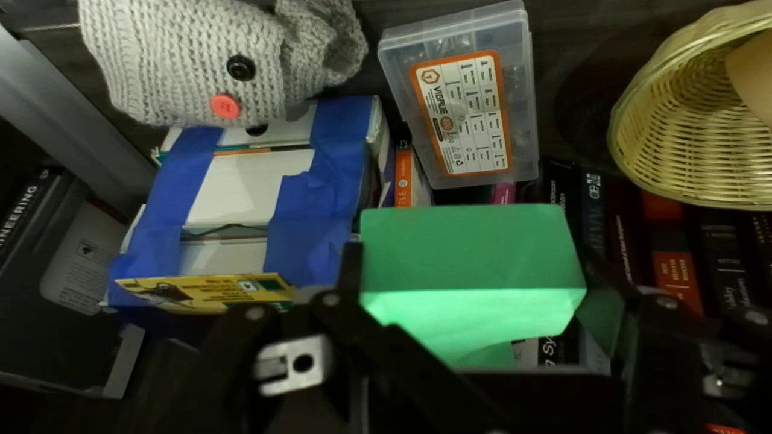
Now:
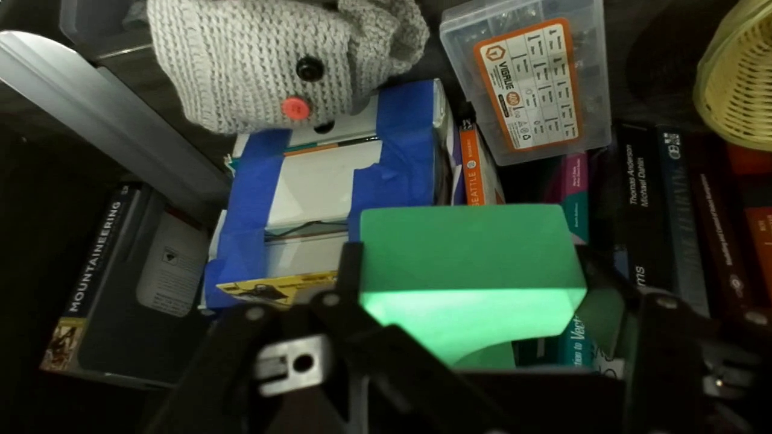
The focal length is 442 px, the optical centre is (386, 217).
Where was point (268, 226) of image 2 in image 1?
[186, 225]
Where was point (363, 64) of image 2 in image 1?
[297, 70]
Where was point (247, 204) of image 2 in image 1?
[168, 200]
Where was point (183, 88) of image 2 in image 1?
[109, 72]
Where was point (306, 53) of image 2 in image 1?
[238, 51]
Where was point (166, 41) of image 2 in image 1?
[93, 21]
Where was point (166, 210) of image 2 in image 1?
[88, 200]
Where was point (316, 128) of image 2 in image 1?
[248, 129]
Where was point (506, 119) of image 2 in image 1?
[440, 143]
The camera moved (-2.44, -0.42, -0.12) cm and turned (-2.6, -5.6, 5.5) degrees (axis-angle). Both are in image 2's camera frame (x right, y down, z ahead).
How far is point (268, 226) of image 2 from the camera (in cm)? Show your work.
Match in image 1: (186, 225)
Lens distortion: small
Corrected for the turn = (186, 225) rotated by (2.6, 5.6, -5.5) degrees = (237, 221)
Shift in x = 237 - 268 = -31 px
Pixels from centre = 237 - 386 = -149 px
Depth = (focal length * move right - pixels from centre * move ahead) / shift = (442 * (-2.44) - (-149) * (-0.12)) / (-31) = (-1078.48 - 17.88) / (-31) = -1096.36 / (-31) = 35.4 cm
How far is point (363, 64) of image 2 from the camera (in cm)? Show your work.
Match in image 1: (297, 70)
Lens distortion: small
Corrected for the turn = (297, 70) rotated by (2.6, 5.6, -5.5) degrees = (326, 57)
Shift in x = 326 - 363 = -37 px
Pixels from centre = 326 - 386 = -60 px
Depth = (focal length * move right - pixels from centre * move ahead) / shift = (442 * (-2.44) - (-60) * (-0.12)) / (-37) = (-1078.48 - 7.2) / (-37) = -1085.68 / (-37) = 29.3 cm
